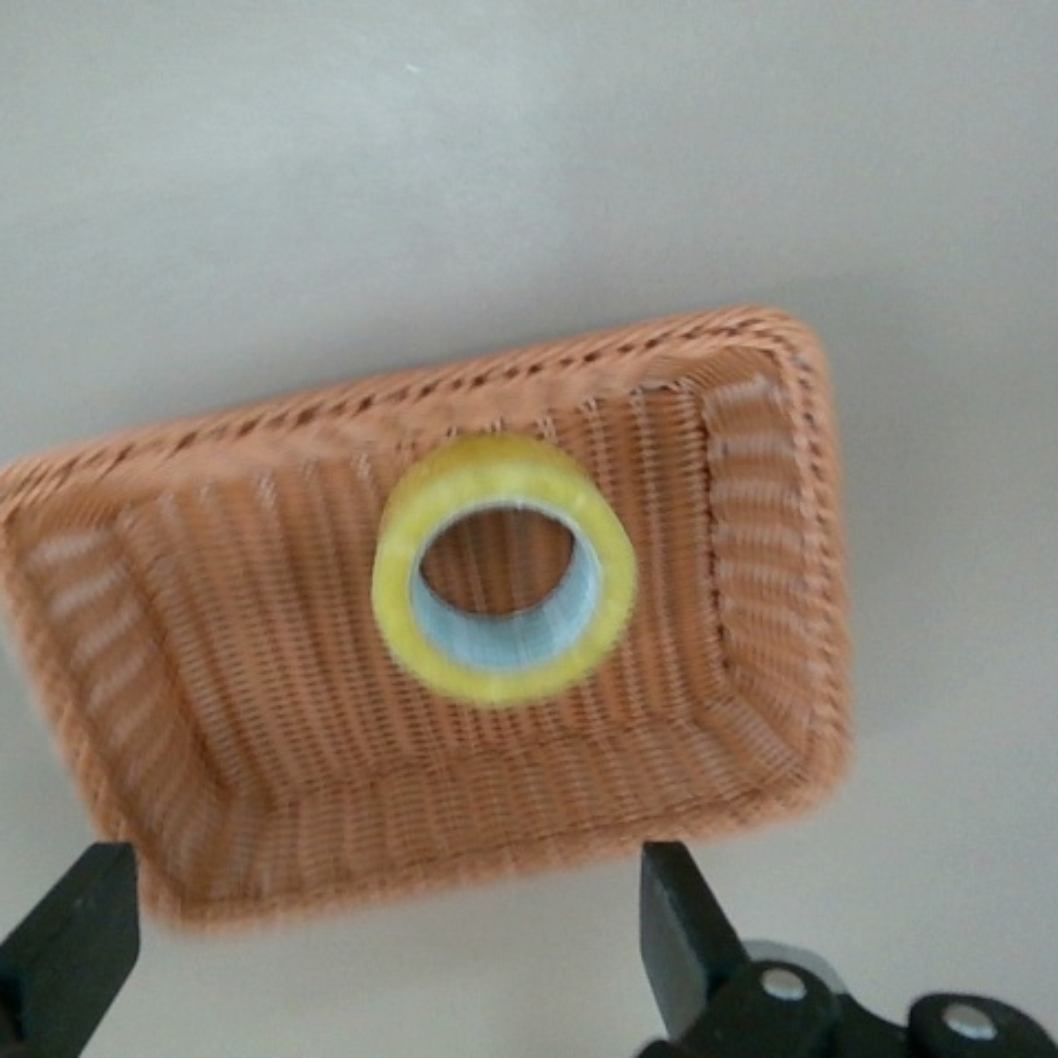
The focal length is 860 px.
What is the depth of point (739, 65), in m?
0.346
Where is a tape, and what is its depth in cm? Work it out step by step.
Pixel: (397, 583)
Edge pixels: (414, 464), (577, 681)
Size in pixels = sqrt((577 - 414)**2 + (681 - 464)**2) = 271 px
Real size ~ 11.9 cm
Distance = focal length * real size / size in pixels = 860 * 11.9 / 271 = 37.8 cm
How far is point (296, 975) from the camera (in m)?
0.493
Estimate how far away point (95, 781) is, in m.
0.375
